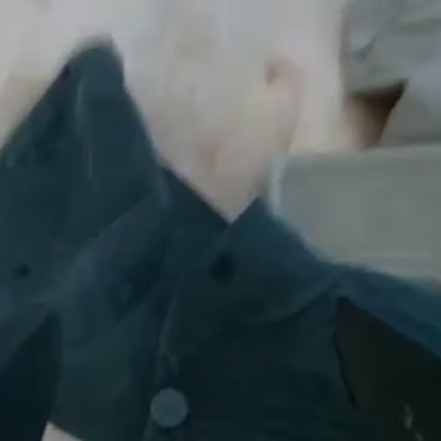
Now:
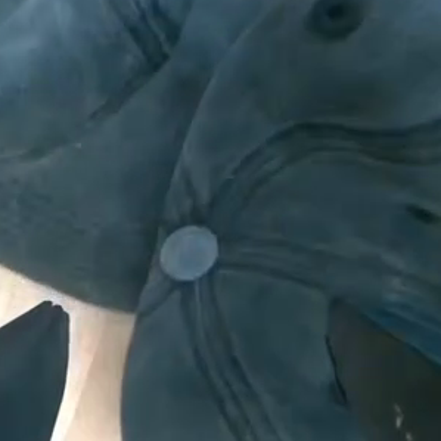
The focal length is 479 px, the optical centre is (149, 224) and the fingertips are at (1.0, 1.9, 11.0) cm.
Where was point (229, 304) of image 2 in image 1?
out of view
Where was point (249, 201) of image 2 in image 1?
[201, 371]
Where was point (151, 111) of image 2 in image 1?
[141, 318]
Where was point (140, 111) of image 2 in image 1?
[134, 319]
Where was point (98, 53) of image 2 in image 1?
[108, 290]
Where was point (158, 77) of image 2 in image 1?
[143, 302]
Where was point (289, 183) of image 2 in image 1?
[223, 359]
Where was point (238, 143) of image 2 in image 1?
[189, 336]
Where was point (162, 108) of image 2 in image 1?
[148, 315]
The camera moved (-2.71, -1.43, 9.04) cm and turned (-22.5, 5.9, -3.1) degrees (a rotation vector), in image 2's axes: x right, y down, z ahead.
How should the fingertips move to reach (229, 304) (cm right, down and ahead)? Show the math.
In image 1: out of view, so can't triangulate
Depth ≈ 13.7 cm
Right of the camera = (x − centre x) × depth / focal length = (229 − 149) × 13.7 / 479 = 2.3 cm
Down from the camera = (y − centre y) × depth / focal length = (304 − 224) × 13.7 / 479 = 2.3 cm
Offset = (right, down, depth) − fingertips = (2.3, 2.3, 13.7) − (1.0, 1.9, 11.0) = (1.3, 0.4, 2.7) cm
Is that point where the fingertips would close? no
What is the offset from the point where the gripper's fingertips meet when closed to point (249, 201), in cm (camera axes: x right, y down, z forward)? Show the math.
In image 1: (201, 371)
Lens distortion: small
Without the rotation = (201, 371) rotated by (22.5, -5.9, 3.1) degrees = (147, 179)
Shift in x = 147 − 249 = -102 px
Pixels from centre = 147 − 149 = -2 px
Depth = (focal length × move right − pixels from centre × move ahead) / shift = (479 × (-2.71) − (-2) × 9.04) / (-102) = (-1298.09 − (-18.08)) / (-102) = -1280.01 / (-102) = 12.5 cm
Right of the camera = (x − centre x) × depth / focal length = (249 − 149) × 12.5 / 479 = 2.6 cm
Down from the camera = (y − centre y) × depth / focal length = (201 − 224) × 12.5 / 479 = -0.6 cm
Offset = (right, down, depth) − fingertips = (2.6, -0.6, 12.5) − (1.0, 1.9, 11.0) = (1.6, -2.5, 1.5) cm
Is that point where the fingertips would close? no
